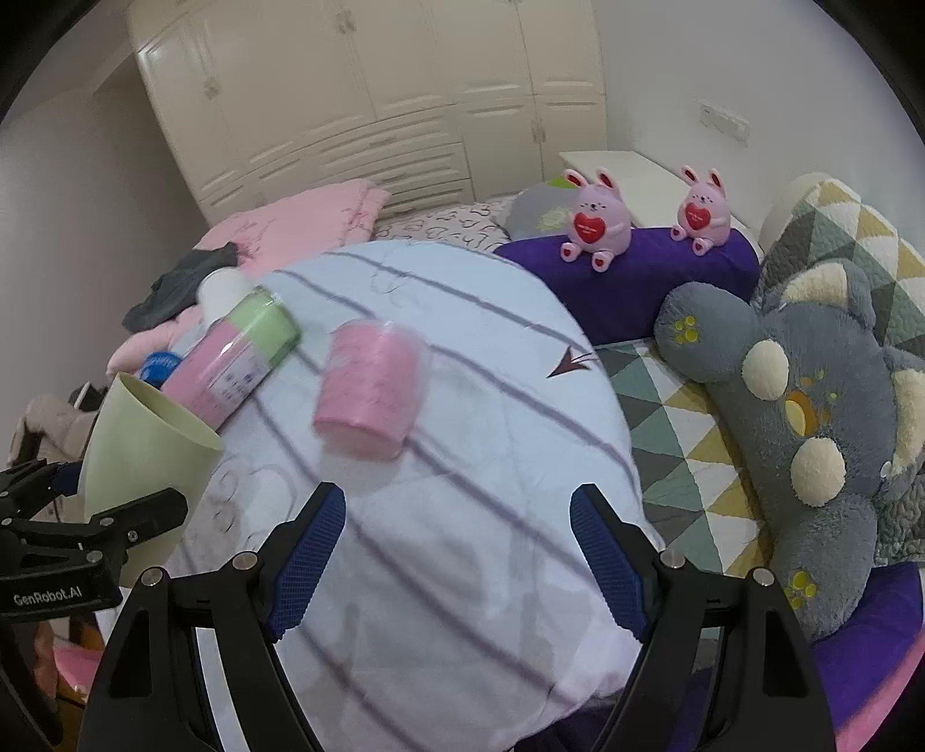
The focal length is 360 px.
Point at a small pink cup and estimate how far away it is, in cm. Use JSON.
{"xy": [374, 379], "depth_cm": 19.2}
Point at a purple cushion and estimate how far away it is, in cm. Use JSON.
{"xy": [614, 306], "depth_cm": 58.4}
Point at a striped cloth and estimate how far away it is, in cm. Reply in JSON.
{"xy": [457, 622], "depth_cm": 15.0}
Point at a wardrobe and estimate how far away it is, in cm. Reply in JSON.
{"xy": [444, 103], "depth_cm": 132.2}
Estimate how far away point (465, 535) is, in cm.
17.8
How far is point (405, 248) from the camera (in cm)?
38.2
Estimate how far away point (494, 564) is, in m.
0.166
